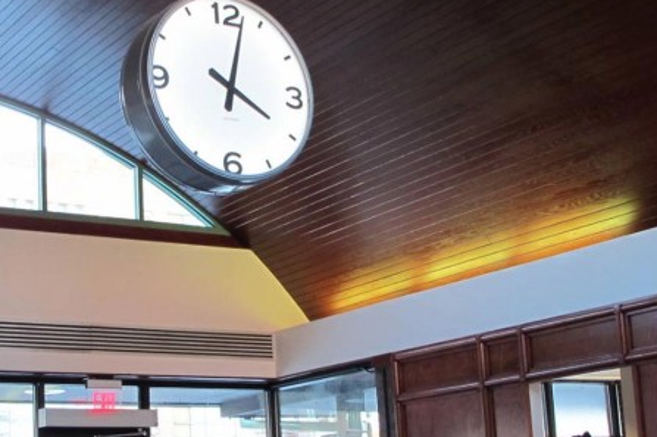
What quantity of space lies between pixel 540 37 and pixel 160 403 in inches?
210

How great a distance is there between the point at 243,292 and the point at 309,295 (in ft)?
1.89

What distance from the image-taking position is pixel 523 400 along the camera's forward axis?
31.3 ft

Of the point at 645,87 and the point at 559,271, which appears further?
the point at 559,271

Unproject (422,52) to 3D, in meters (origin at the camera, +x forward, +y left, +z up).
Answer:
(8.24, -0.57, 1.01)

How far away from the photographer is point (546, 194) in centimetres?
899

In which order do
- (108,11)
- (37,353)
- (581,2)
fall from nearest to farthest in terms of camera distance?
(581,2) < (108,11) < (37,353)

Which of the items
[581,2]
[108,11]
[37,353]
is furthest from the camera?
[37,353]

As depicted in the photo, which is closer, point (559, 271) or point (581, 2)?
point (581, 2)

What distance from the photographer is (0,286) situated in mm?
10557

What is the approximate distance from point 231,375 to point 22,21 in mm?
3869

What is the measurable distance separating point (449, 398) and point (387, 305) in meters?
0.92

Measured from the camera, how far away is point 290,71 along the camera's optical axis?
490 cm

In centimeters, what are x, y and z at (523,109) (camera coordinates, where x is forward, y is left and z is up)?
(833, -118, 66)

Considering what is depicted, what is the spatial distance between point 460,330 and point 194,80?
562 cm

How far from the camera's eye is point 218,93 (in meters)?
4.71

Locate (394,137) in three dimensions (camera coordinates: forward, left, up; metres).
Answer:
(9.12, -0.44, 0.54)

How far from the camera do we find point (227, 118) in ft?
15.4

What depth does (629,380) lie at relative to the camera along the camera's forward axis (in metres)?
8.80

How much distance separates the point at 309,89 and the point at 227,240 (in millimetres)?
6942

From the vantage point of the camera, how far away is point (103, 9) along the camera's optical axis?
8722mm

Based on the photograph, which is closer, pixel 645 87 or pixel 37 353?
pixel 645 87

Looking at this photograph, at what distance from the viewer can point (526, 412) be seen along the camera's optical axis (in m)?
9.51
